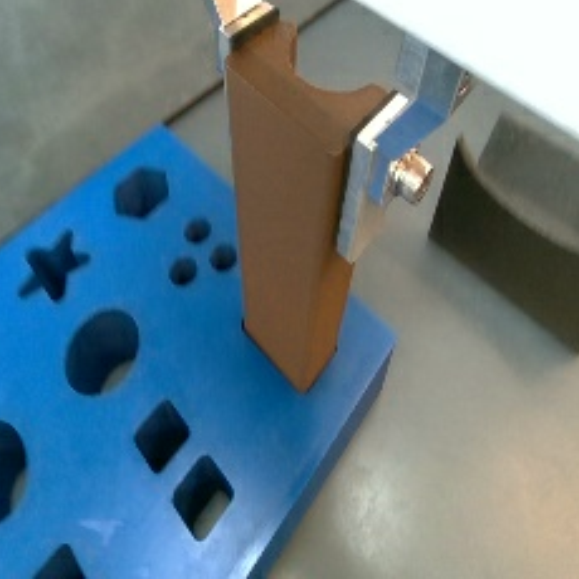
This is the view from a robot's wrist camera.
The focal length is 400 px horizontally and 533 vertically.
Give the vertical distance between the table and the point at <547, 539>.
It's 0.0cm up.
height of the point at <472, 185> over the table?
It's 5.5cm up.
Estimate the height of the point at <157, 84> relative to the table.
It's 2.5cm up.
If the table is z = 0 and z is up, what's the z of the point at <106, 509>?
Its height is 4.9cm.
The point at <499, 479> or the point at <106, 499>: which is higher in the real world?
It's the point at <106, 499>.
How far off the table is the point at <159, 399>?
Its height is 4.9cm.
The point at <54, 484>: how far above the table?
Its height is 4.9cm.
